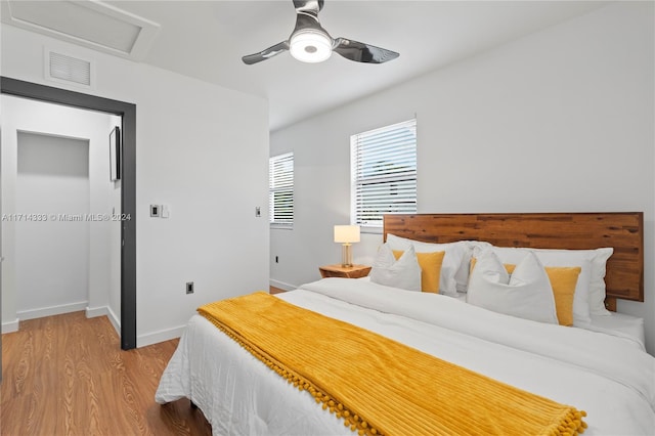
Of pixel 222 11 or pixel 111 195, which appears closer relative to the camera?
pixel 222 11

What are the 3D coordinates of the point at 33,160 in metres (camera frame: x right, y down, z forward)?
(-3.39, -0.67, 3.67)

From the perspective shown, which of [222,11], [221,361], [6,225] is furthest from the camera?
[6,225]

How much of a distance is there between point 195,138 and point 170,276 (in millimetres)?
1420

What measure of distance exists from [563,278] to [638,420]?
0.91 m

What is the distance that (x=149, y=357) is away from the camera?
2.72m

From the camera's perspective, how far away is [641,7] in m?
2.04

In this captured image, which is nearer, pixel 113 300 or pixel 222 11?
pixel 222 11

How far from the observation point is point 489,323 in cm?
162

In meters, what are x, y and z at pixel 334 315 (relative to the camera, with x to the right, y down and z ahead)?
(0.04, 0.58, 1.91)

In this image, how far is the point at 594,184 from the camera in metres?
2.22

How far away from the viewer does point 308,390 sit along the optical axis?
1140 millimetres

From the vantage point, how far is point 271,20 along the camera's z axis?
7.50ft

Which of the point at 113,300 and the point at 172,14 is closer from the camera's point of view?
the point at 172,14

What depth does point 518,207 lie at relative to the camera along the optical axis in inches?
101

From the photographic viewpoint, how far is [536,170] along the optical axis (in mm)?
2475

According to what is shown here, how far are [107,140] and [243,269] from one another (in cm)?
223

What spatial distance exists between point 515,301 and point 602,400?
0.74 meters

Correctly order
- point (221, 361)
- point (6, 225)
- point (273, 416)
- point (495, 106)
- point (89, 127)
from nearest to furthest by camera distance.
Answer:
point (273, 416) → point (221, 361) → point (495, 106) → point (6, 225) → point (89, 127)

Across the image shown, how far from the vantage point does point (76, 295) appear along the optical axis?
394 centimetres

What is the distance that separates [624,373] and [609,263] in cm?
116

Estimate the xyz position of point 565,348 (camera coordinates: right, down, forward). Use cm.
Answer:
(102, 56, 137)

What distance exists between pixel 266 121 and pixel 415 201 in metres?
2.00
